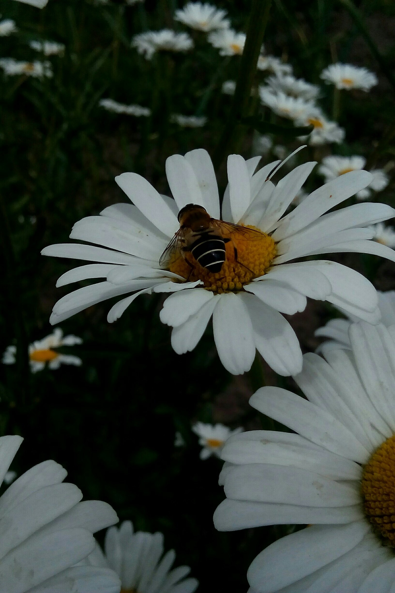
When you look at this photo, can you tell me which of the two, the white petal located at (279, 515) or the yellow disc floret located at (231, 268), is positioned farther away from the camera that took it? the yellow disc floret
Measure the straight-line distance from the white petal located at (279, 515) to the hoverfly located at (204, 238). 4.9 centimeters
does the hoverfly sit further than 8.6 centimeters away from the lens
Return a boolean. true
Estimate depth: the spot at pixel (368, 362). 12.9 centimeters
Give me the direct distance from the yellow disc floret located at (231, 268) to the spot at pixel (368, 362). 2.7 centimeters
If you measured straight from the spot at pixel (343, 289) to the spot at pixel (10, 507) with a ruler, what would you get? 5.9 centimeters
